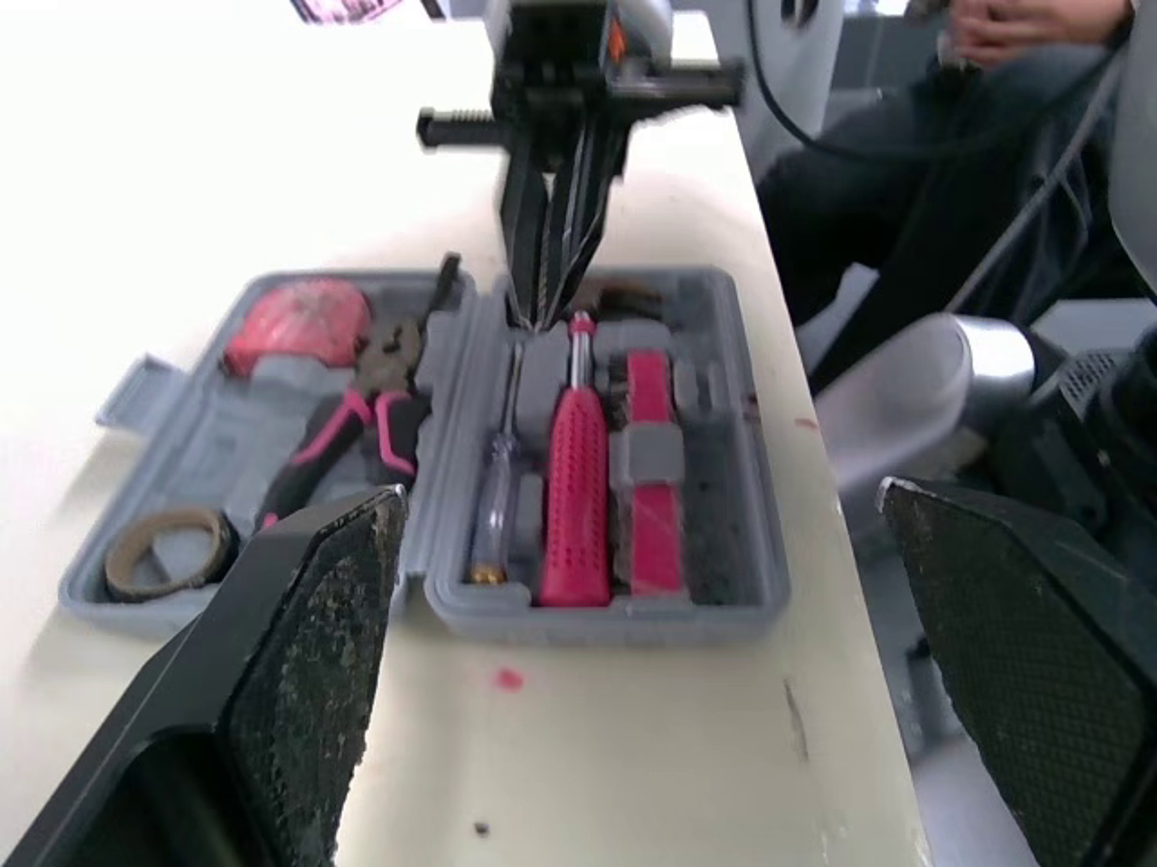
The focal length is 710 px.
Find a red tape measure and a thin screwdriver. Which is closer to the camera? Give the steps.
Red tape measure: pixel (295, 324), depth ≈ 33.7 cm
Thin screwdriver: pixel (494, 490), depth ≈ 26.8 cm
Depths: 26.8 < 33.7
Answer: thin screwdriver
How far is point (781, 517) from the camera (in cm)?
26.4
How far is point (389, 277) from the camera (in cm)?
35.4
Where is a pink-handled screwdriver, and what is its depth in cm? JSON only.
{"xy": [575, 477], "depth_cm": 25.7}
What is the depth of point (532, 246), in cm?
22.4
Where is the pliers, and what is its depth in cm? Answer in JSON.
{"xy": [355, 425], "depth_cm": 28.4}
